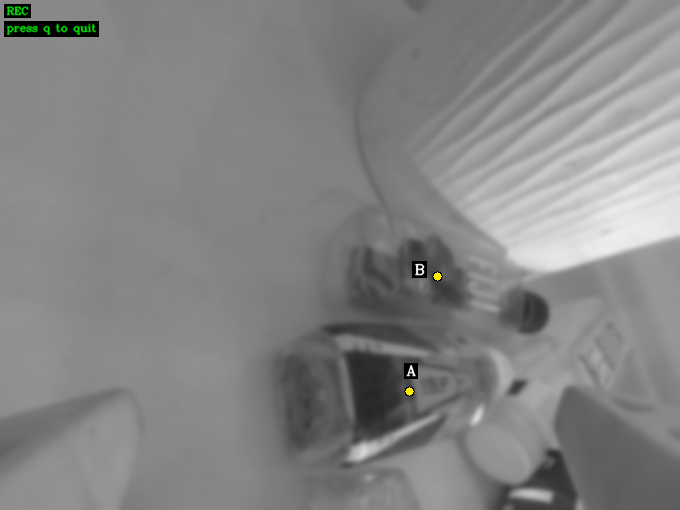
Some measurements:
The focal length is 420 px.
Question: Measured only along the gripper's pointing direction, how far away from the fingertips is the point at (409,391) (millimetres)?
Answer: I'd say 64 millimeters.

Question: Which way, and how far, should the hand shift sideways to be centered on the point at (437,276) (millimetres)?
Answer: Roughly 49 millimeters right for the point at (437,276).

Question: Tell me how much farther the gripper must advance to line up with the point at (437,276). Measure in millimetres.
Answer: 128 millimeters along the approach axis.

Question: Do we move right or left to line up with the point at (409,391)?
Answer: right

